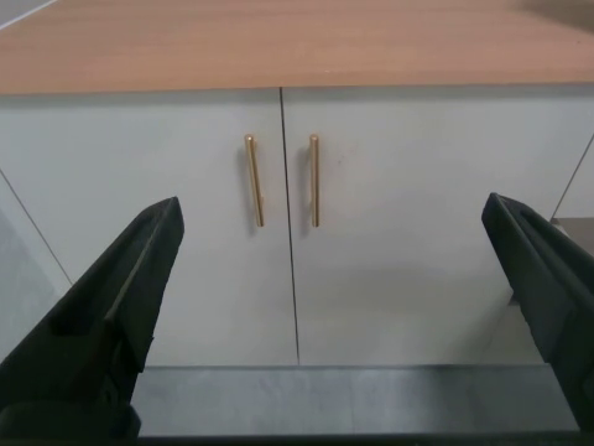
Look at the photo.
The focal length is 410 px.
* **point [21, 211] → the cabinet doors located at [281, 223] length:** 39.5 cm
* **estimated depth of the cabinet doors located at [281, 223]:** 63.9 cm
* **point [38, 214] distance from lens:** 62.2 cm
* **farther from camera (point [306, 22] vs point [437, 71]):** Point [306, 22]
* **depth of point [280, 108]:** 50.4 cm
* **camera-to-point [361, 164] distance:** 56.1 cm
